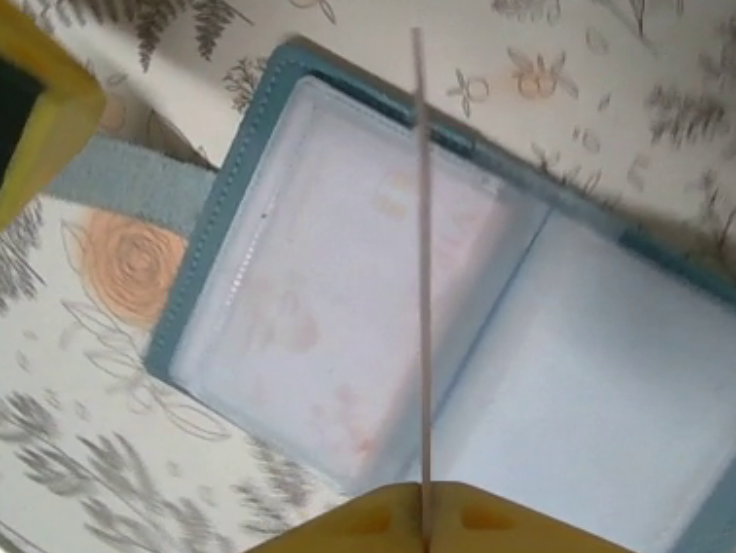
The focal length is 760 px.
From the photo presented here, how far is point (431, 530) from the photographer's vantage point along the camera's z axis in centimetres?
7.8

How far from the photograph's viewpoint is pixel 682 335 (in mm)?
166

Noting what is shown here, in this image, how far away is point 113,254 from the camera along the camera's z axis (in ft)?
0.747

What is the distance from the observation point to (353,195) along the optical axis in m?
0.191

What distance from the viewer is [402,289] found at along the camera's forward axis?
192mm

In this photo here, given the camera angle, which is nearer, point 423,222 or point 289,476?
point 423,222

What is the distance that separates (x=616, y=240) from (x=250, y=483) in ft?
0.423

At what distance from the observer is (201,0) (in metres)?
0.202

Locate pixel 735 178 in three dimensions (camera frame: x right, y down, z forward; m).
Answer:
(0.086, -0.023, 0.172)

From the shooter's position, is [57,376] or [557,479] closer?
[557,479]

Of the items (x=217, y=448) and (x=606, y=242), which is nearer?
(x=606, y=242)

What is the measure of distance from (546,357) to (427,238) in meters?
0.040

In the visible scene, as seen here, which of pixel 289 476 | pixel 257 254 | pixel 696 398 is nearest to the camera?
pixel 696 398

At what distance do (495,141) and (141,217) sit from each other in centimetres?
10.2

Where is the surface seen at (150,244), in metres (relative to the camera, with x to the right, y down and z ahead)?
(-0.062, -0.009, 0.223)

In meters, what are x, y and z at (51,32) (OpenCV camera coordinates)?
(-0.090, -0.070, 0.218)

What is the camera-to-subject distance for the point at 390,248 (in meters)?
0.190

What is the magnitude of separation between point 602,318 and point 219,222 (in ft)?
0.335

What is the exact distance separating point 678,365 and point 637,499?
34 mm

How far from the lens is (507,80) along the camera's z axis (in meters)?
0.183

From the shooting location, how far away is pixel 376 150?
18.6cm

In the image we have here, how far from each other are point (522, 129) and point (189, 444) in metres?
0.135

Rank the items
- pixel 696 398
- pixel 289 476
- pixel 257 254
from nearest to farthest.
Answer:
1. pixel 696 398
2. pixel 257 254
3. pixel 289 476
